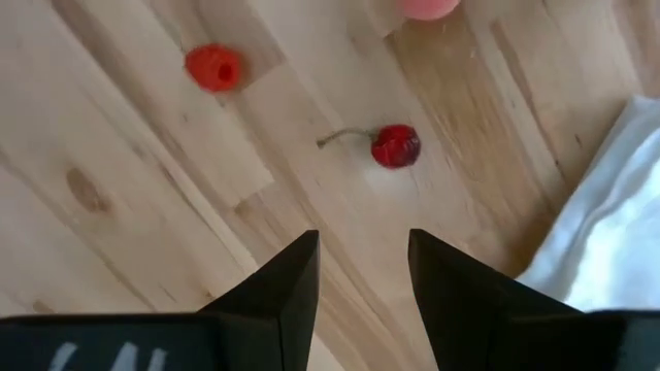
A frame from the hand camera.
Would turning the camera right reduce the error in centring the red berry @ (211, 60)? no
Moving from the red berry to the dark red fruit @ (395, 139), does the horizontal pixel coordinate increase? yes
